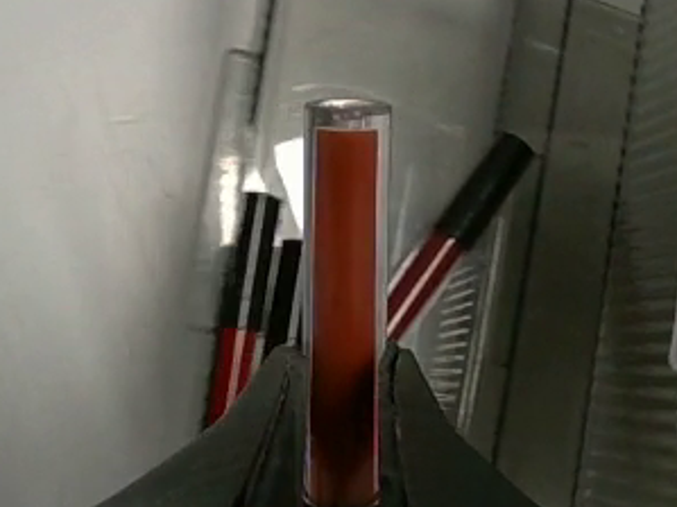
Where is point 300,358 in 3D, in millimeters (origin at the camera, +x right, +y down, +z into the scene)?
(-6, 16, 137)

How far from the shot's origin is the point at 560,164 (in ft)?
0.929

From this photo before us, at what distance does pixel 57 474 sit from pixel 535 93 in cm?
20.5

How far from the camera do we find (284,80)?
1.070 ft

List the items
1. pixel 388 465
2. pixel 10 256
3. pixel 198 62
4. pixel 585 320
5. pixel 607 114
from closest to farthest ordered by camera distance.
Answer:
1. pixel 388 465
2. pixel 585 320
3. pixel 607 114
4. pixel 10 256
5. pixel 198 62

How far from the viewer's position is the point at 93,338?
0.300 meters

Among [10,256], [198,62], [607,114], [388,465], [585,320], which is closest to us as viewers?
[388,465]

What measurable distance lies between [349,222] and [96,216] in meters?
0.193

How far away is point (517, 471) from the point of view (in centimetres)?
25.8

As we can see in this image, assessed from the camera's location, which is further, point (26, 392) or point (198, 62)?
point (198, 62)

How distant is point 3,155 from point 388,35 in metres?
0.144

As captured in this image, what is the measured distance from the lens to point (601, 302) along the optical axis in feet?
0.756

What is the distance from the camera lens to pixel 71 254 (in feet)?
0.991

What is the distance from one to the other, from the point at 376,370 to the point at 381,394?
13mm

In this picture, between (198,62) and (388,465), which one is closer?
(388,465)

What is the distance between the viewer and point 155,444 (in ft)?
0.985

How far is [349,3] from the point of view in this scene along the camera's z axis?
33.6 cm

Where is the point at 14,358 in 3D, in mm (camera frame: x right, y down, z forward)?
(-106, 35, 294)

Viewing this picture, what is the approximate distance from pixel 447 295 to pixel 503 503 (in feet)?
0.812

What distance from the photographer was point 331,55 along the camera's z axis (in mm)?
332

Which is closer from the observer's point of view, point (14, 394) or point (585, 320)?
point (585, 320)

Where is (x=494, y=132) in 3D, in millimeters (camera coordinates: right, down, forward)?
(60, -46, 339)

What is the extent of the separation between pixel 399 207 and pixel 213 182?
68mm
